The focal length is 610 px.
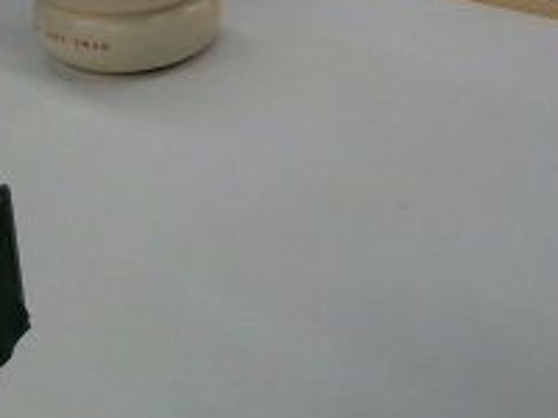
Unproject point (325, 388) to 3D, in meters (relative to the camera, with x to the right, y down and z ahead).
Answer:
(0.013, 0.050, 0.174)

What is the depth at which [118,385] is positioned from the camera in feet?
0.563

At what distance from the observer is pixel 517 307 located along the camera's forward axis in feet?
0.654

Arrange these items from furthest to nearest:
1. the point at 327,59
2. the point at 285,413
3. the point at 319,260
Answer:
the point at 327,59
the point at 319,260
the point at 285,413

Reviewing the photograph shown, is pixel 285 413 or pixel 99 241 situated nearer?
pixel 285 413

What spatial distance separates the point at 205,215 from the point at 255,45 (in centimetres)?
14.8

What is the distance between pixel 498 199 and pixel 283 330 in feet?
0.351

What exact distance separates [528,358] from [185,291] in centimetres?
10.6

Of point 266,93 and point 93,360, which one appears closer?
point 93,360

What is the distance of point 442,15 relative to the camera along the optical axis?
381 millimetres

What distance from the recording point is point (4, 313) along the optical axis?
83mm

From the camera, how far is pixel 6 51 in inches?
12.89

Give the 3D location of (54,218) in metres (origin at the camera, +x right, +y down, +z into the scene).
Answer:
(-0.084, 0.004, 0.224)

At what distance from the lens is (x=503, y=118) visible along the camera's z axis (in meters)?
0.287

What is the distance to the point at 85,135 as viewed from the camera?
266mm

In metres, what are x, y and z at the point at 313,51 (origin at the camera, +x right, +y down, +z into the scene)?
(0.019, -0.089, 0.337)

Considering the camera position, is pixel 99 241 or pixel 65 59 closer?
pixel 99 241

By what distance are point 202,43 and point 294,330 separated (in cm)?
18.4

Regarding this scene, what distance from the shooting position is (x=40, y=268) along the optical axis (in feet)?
0.669

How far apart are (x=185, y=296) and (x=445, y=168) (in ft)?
0.407

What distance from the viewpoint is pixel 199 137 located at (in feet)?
0.878

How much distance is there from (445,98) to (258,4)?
0.152m

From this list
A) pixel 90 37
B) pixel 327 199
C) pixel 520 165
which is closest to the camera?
pixel 327 199
